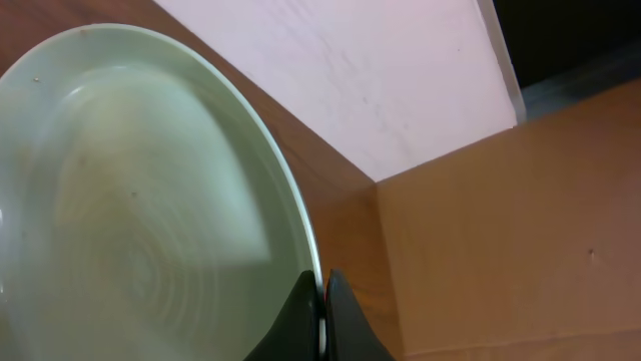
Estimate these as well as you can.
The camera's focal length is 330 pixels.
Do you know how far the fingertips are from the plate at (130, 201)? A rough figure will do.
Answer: Roughly 0.09 meters.
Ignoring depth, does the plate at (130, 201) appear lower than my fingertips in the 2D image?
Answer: No.
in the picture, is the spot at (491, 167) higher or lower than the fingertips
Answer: Higher.
